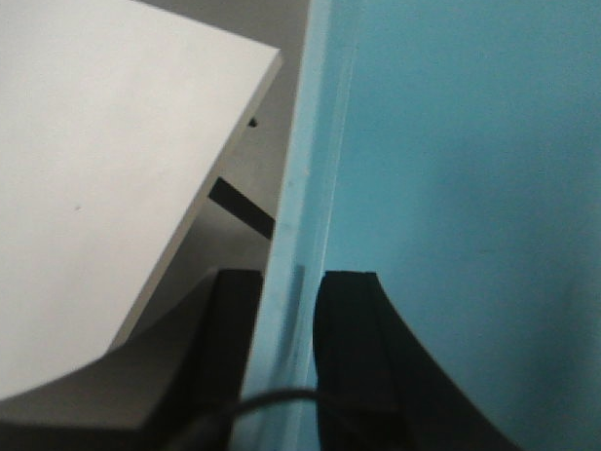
Between the spot at pixel (x=53, y=349) and the spot at pixel (x=560, y=147), the one more in the foreground is the spot at pixel (x=560, y=147).
The camera depth at the spot at pixel (x=65, y=143) is 42 cm.
Measured from the camera, the spot at pixel (x=167, y=373) is 7 cm away.
Going straight from the spot at pixel (x=1, y=289) to the spot at pixel (x=587, y=397) covers 40 cm.
